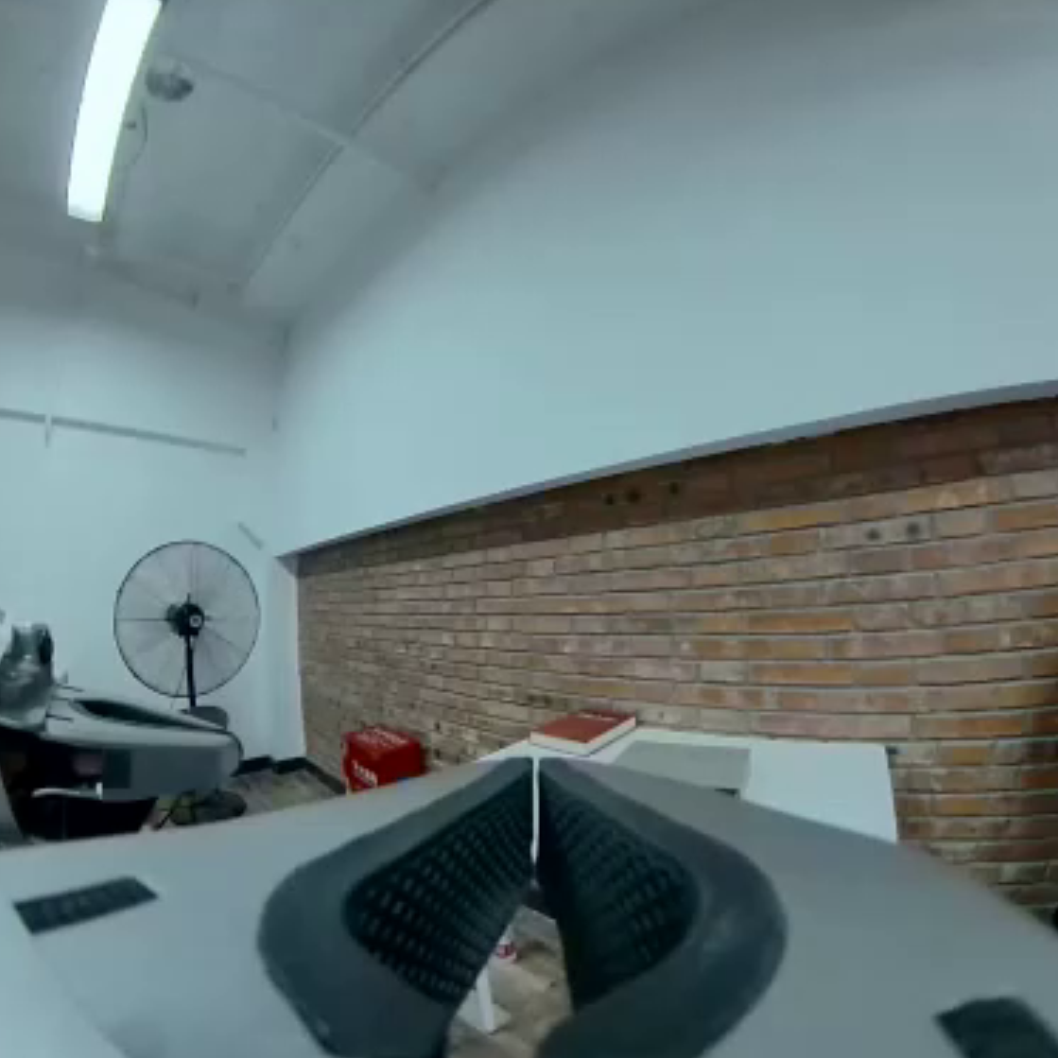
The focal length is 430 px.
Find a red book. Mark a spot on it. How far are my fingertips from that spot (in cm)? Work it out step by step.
Where the fingertips would meet: at (520, 733), depth ≈ 10.7 cm
Red book: at (585, 733), depth ≈ 93.3 cm
Forward = object depth − fingertip depth = 93.3 − 10.7 = 82.6 cm
Right of the fingertips ≈ 9.5 cm
Down from the fingertips ≈ 41.1 cm
Straight-line distance = √(forward² + right² + down²) = √(82.6² + 9.5² + 41.1²) = 92.7 cm
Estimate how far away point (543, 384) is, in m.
1.145
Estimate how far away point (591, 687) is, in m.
1.134
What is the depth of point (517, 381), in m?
1.204
